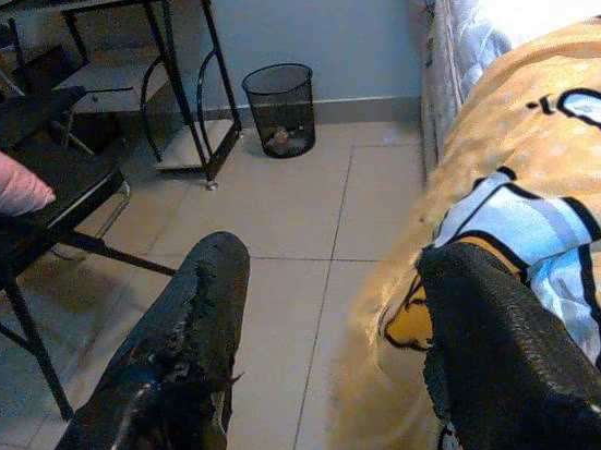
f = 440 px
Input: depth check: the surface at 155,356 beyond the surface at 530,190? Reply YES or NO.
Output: NO
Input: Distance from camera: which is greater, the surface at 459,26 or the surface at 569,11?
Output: the surface at 459,26
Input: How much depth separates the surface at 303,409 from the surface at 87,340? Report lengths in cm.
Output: 19.7 cm
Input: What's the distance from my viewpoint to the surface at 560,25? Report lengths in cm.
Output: 54.0 cm
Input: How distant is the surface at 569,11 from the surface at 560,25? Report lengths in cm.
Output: 6.7 cm
